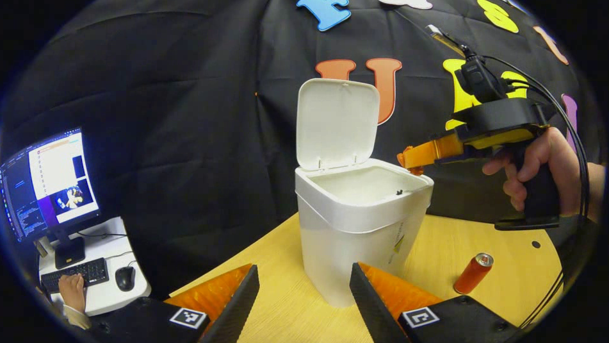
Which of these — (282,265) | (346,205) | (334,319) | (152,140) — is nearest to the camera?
(346,205)

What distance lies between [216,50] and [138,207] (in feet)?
2.534

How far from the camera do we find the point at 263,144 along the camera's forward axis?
87.5 centimetres

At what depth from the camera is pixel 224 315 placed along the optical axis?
0.069 meters

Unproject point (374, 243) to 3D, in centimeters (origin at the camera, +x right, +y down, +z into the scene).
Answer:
(10.1, 11.7, 26.5)

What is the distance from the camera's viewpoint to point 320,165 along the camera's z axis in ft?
1.325

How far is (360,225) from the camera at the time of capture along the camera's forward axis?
0.798ft

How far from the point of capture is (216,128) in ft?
2.439

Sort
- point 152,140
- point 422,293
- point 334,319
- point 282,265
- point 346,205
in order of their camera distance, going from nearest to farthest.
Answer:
1. point 422,293
2. point 346,205
3. point 334,319
4. point 282,265
5. point 152,140

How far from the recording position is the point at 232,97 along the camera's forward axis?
74.4cm

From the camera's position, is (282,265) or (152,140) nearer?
(282,265)

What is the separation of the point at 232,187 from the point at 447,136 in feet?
2.681

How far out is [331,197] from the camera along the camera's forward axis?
0.848 feet

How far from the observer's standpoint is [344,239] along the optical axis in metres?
0.257

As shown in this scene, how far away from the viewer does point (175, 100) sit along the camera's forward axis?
0.615 metres

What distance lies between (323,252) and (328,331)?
0.618ft

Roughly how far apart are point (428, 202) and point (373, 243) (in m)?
0.135

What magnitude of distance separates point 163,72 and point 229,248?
0.930 meters

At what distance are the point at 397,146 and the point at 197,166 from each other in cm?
74.7

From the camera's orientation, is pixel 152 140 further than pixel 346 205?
Yes

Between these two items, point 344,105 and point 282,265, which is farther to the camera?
point 282,265

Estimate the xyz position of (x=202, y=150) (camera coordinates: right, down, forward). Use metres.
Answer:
(-0.398, -0.099, 0.731)

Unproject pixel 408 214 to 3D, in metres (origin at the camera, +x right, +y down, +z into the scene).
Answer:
(0.157, 0.072, 0.275)
